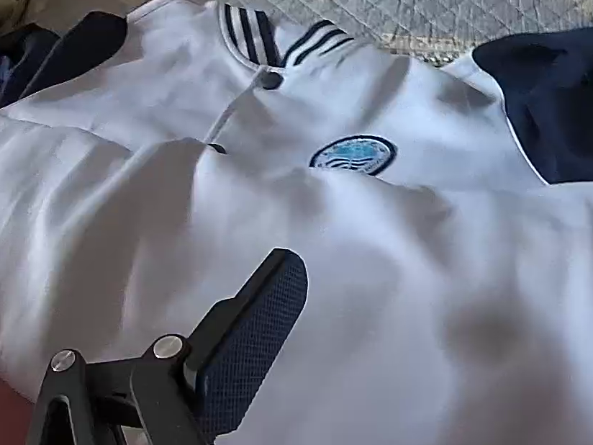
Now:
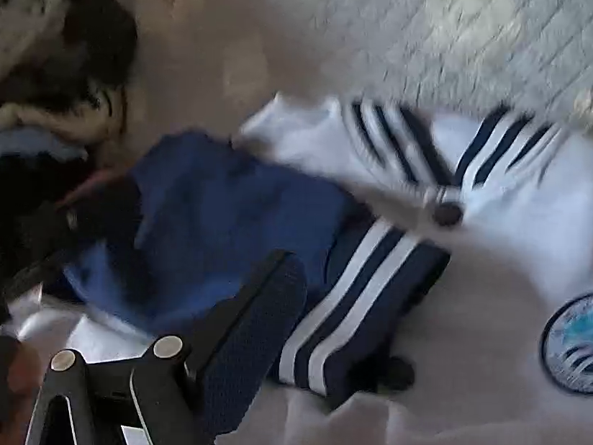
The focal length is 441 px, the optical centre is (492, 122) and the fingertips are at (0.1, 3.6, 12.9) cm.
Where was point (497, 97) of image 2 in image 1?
[327, 24]
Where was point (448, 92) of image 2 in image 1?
[294, 15]
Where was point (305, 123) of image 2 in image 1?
[188, 11]
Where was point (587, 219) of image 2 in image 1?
[363, 94]
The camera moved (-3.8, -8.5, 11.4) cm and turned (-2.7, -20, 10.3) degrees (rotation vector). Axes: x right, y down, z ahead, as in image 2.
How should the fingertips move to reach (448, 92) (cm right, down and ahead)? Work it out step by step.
In image 1: (294, 15)
Lens distortion: too large to triangulate
Depth by eye ≈ 37.1 cm
Right of the camera = (x - centre x) × depth / focal length = (448 - 492) × 37.1 / 441 = -3.7 cm
Down from the camera = (y - centre y) × depth / focal length = (92 - 122) × 37.1 / 441 = -2.5 cm
Offset = (right, down, depth) - fingertips = (-3.7, -2.5, 37.1) - (0.1, 3.6, 12.9) = (-3.8, -6.1, 24.2) cm
Between the fingers? no
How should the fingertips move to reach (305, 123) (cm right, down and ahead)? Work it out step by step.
In image 1: (188, 11)
Lens distortion: too large to triangulate
Depth by eye ≈ 31.8 cm
Right of the camera ≈ -14.4 cm
Down from the camera ≈ 0.1 cm
Offset = (right, down, depth) - fingertips = (-14.4, 0.1, 31.8) - (0.1, 3.6, 12.9) = (-14.5, -3.5, 18.9) cm
Between the fingers? no
